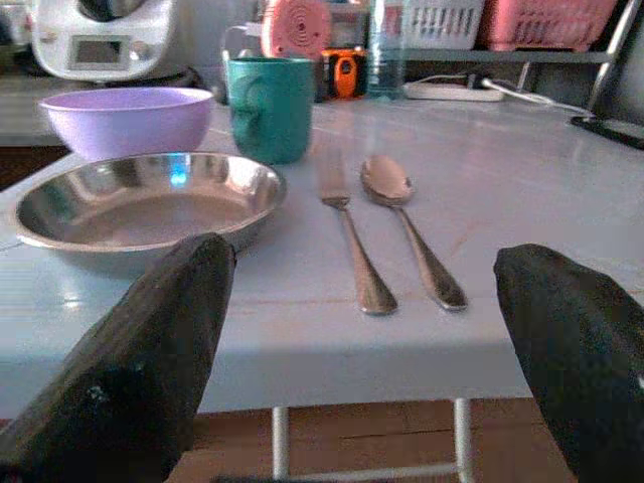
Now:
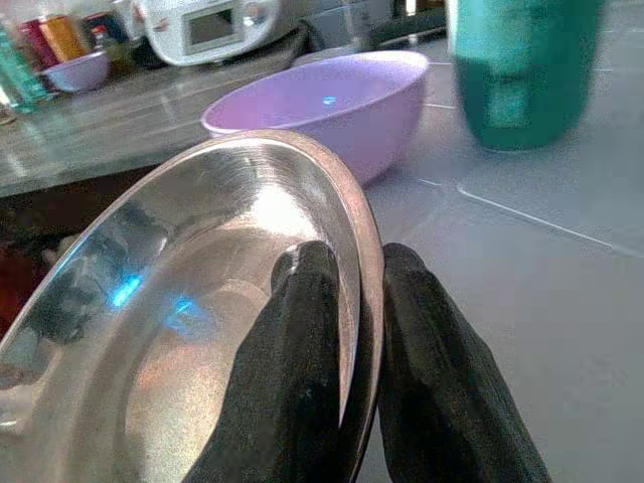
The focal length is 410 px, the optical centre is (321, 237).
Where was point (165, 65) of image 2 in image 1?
[47, 75]
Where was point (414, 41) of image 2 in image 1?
hidden
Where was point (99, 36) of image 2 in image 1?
out of view
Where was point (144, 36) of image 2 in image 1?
[29, 44]
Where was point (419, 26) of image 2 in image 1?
hidden
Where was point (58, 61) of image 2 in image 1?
out of view
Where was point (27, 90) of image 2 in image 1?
out of view
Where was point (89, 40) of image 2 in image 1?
out of view
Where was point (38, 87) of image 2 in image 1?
out of view
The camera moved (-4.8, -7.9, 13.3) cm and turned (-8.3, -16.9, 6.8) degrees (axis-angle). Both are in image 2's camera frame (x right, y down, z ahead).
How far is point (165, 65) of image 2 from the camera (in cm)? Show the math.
Same point in image 1: (47, 75)
Lens distortion: small
Corrected for the turn = (47, 75) rotated by (8.3, 16.9, -6.8) degrees = (168, 56)
Disparity in y = 56 - 65 = -9 px, too small to triangulate
Depth by eye: about 88.2 cm
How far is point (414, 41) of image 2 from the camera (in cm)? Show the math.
Same point in image 1: hidden, so can't triangulate
Depth by eye: about 52.4 cm
